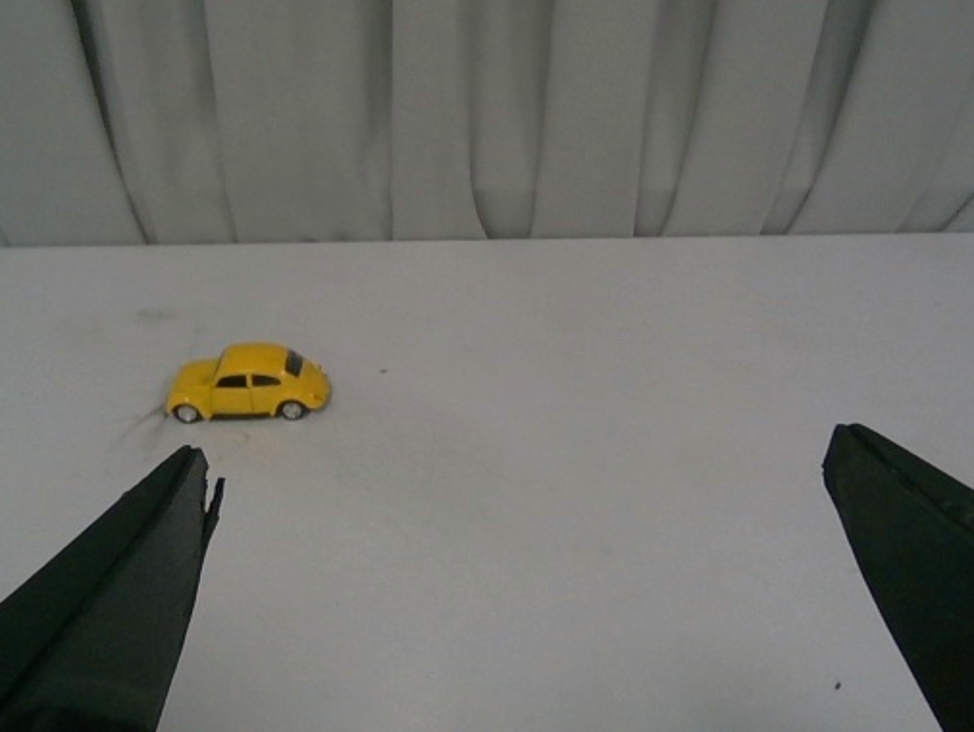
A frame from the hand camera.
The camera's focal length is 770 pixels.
Query: how far forward along the gripper's axis is the toy near (258, 380) relative to the finger tips
Round it.
Result: 0.30 m.
Query: Say whether the arm needs to shift left or right to align with the toy near (258, 380).
Result: Left.
